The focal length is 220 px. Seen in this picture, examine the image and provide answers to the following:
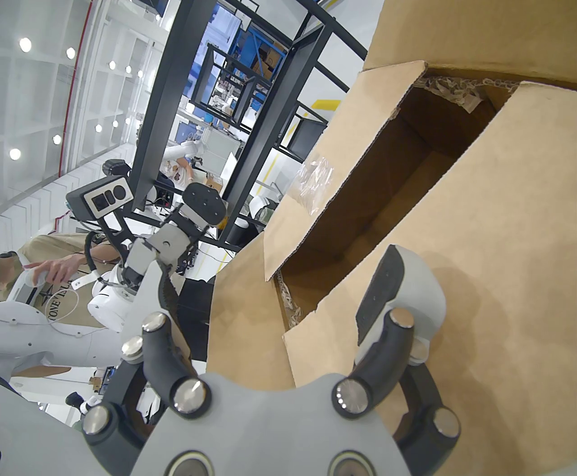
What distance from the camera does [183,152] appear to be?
53.92 inches

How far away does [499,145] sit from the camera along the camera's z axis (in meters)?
0.098

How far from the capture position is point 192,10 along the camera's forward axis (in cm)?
51.9

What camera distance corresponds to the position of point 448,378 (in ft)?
0.300

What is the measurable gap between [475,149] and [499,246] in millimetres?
54

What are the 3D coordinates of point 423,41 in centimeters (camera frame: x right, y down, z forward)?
(11.1, -15.3, 15.1)

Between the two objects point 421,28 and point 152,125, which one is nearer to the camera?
point 421,28

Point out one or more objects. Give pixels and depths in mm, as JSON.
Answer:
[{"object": "cardboard box", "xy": [496, 202], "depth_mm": 94}]

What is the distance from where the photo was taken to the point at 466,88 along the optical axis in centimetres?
13.2

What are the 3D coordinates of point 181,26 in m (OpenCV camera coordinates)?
(-0.257, -0.553, 0.517)

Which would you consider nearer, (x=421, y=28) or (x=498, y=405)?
(x=498, y=405)

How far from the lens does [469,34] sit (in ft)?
0.390

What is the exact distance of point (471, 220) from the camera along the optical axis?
0.100m

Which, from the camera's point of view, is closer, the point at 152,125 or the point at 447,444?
the point at 447,444

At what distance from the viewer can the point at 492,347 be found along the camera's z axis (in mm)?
82

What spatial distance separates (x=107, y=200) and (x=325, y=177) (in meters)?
0.258

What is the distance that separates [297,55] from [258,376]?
99.6 centimetres

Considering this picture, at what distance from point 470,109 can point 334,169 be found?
11.1 cm
